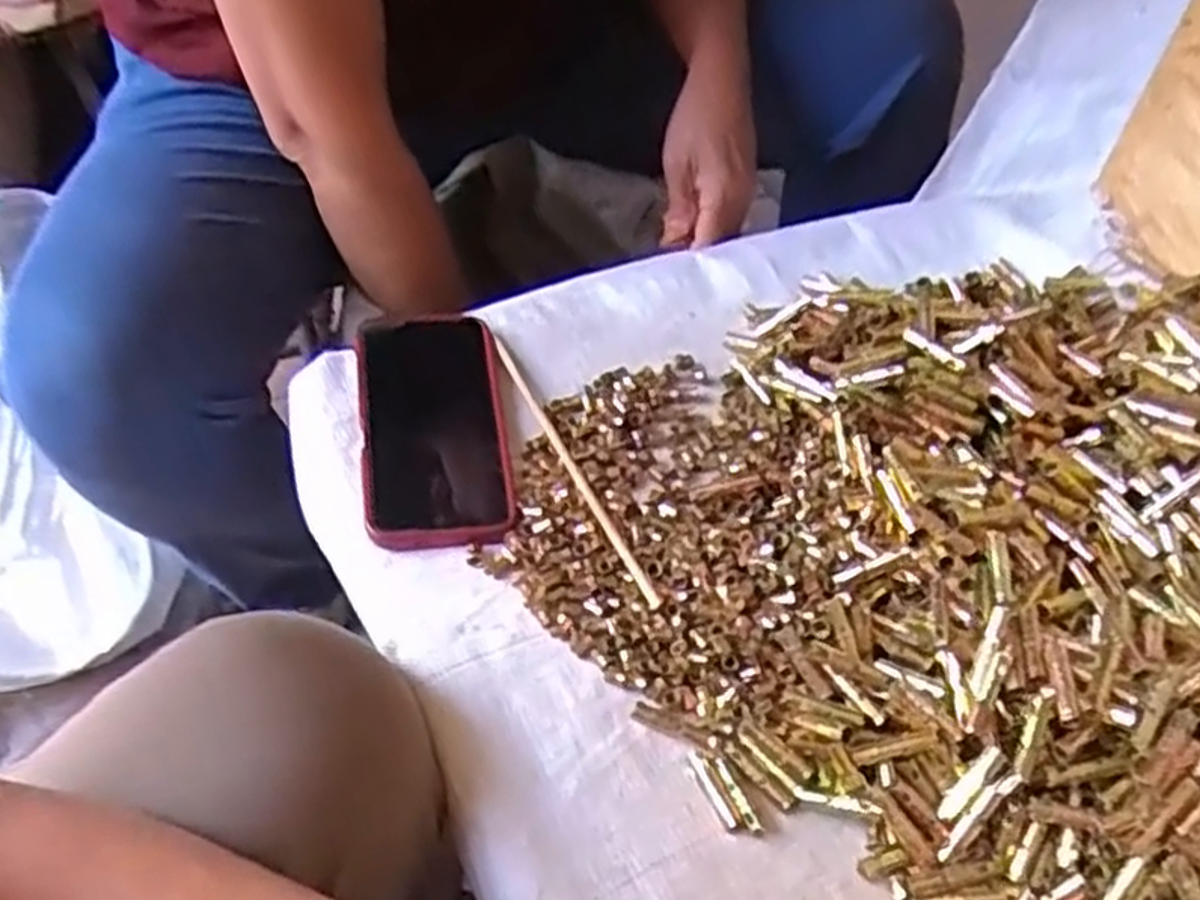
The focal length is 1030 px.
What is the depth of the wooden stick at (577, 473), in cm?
58.4
